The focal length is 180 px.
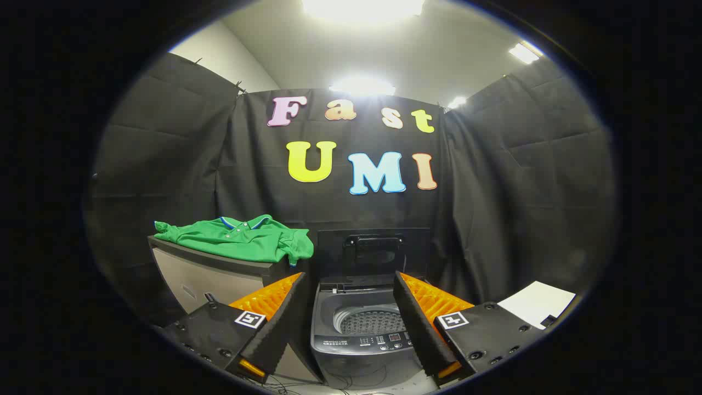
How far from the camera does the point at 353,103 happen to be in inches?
46.24

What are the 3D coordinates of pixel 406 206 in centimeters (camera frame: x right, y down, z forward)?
(33.1, 0.8, 113.4)

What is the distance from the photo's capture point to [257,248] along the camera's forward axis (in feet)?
0.94

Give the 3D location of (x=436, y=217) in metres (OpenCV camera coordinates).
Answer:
(0.571, 0.102, 1.174)

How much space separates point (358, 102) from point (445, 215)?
3.821 feet

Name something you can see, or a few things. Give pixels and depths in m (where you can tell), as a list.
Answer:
- shirt [242, 239]: 0.331 m
- table [220, 274]: 0.234 m
- washer [364, 334]

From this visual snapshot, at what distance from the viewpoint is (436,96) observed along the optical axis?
2236mm

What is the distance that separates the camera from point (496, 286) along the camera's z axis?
2.336 ft

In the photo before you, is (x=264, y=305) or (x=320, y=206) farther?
(x=320, y=206)

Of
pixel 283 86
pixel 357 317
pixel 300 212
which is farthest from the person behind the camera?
pixel 283 86

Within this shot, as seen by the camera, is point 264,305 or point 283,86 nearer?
point 264,305

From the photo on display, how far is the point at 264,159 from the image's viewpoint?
1012 mm

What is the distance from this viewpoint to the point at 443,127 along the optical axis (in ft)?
4.08

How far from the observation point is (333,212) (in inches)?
42.39

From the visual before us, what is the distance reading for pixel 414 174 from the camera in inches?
45.87

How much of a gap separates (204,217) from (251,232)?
805mm

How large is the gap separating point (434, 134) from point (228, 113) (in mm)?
1600

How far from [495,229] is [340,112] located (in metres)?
1.37
